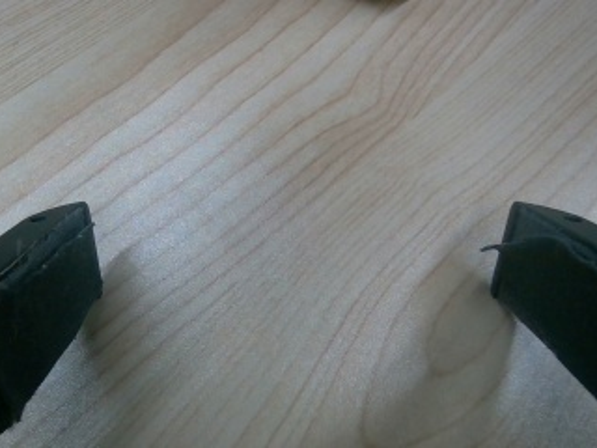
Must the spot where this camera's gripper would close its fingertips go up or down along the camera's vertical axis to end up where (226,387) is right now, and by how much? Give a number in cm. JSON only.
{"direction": "down", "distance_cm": 3.6}

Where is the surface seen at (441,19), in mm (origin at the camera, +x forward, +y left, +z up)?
(141, -48, 69)

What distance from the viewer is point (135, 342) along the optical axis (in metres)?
0.094

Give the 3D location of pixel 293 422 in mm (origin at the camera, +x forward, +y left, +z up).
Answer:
(91, 1, -45)

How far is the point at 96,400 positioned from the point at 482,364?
9.1cm

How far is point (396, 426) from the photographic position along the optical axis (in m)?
0.093

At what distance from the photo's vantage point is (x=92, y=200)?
0.107m

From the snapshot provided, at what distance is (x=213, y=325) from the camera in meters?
0.097

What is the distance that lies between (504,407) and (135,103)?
127mm

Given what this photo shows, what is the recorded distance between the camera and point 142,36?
0.425 ft

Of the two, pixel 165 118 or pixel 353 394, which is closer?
pixel 353 394

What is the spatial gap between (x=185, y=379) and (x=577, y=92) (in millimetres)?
140

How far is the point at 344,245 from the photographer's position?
0.107 metres

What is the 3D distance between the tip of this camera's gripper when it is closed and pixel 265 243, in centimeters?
1.1

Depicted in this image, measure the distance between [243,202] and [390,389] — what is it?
5.9 centimetres

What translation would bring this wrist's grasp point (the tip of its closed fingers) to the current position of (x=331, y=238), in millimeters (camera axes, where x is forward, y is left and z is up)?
(-4, -8, -2)

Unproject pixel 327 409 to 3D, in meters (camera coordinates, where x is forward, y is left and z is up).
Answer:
(0.093, -0.006, -0.042)

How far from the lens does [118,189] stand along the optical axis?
0.109 m

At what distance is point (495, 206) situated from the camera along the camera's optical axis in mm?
113

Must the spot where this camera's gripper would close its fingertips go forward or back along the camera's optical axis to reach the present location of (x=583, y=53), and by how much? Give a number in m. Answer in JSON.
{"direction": "forward", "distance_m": 0.024}

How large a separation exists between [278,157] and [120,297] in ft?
0.186

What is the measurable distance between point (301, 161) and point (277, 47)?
0.141ft

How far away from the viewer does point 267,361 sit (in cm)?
9.5

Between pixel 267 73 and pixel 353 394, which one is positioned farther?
pixel 267 73
